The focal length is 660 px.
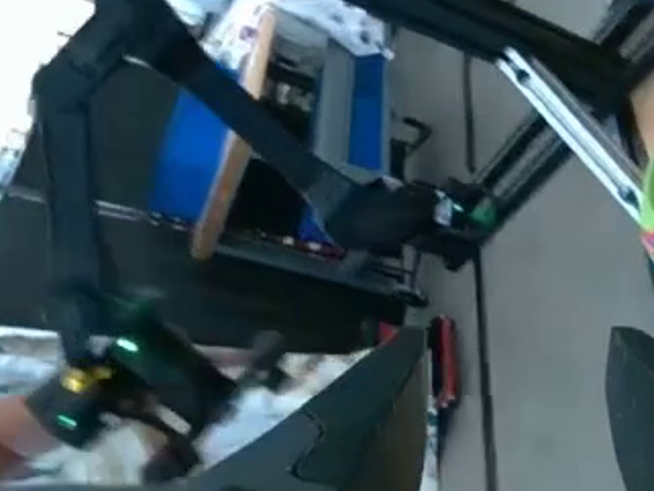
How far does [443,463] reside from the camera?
7.390 ft

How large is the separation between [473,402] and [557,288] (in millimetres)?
535

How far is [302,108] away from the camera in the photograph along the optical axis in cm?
262.1

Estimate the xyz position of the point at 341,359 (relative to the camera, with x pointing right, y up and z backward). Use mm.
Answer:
(61, -411, -2408)

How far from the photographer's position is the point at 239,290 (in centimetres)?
259.1

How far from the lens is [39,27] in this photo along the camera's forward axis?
3.658m

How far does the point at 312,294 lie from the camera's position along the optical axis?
2645 millimetres

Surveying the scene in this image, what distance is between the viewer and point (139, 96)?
102.05 inches

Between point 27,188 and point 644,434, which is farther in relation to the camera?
point 27,188

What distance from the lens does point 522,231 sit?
214.6 cm

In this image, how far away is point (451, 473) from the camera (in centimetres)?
217.3

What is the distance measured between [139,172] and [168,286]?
42.4 cm

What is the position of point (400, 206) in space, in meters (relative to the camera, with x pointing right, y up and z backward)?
(0.073, 0.037, -0.638)

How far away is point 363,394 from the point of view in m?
0.080

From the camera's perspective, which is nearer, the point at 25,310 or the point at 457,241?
the point at 457,241

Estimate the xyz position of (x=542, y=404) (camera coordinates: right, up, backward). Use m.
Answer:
(0.604, -0.448, -1.770)

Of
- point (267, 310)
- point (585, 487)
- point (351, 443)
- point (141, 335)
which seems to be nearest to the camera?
point (351, 443)

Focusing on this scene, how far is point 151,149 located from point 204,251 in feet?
1.352

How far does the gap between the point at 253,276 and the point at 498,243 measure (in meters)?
0.953

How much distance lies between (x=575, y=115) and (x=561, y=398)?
1.434m

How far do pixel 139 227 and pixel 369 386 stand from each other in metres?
2.674

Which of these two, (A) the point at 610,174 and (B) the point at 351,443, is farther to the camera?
(A) the point at 610,174

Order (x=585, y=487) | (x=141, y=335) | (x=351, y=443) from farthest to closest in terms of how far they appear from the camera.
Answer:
(x=585, y=487) > (x=141, y=335) > (x=351, y=443)
